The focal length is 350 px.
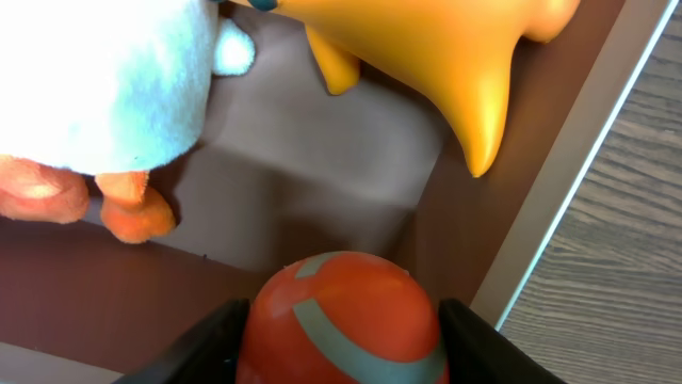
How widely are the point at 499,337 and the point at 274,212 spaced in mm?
130

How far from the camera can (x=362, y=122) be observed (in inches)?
6.62

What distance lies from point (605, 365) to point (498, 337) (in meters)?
0.21

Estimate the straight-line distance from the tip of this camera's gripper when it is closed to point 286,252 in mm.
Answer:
94

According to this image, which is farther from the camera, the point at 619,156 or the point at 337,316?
the point at 619,156

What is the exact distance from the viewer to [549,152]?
0.310 feet

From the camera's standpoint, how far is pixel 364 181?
6.94 inches

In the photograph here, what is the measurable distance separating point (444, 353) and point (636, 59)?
0.08 m

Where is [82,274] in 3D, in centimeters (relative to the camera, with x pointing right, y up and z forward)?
(-10.6, -3.5, 14.2)

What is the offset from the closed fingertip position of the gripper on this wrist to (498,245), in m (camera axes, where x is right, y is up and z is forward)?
(0.048, 0.018, 0.008)

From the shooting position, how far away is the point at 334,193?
0.582ft

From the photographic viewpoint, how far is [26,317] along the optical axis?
114mm

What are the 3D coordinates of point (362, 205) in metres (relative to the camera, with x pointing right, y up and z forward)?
(0.013, -0.008, 0.180)

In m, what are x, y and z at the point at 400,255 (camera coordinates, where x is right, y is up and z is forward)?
(0.032, -0.034, 0.179)

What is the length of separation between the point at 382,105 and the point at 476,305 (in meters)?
0.10

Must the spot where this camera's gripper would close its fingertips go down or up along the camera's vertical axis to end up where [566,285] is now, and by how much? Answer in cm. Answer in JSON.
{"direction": "down", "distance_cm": 1.9}

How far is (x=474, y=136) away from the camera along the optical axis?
12.0cm

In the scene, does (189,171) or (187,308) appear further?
(189,171)

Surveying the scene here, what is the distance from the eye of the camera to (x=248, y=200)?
6.97 inches

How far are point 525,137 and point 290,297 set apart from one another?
8.6 cm

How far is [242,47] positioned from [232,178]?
0.204ft

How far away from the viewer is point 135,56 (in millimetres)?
100

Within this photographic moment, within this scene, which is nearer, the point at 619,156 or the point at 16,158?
the point at 16,158

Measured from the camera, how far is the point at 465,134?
0.12m

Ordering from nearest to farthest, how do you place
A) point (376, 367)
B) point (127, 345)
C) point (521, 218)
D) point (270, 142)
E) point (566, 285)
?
1. point (376, 367)
2. point (521, 218)
3. point (127, 345)
4. point (270, 142)
5. point (566, 285)

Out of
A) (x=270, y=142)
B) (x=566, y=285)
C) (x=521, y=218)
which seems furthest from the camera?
(x=566, y=285)

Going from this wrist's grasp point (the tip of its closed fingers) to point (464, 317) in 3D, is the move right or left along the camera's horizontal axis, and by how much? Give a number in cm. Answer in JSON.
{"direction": "right", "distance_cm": 2.9}
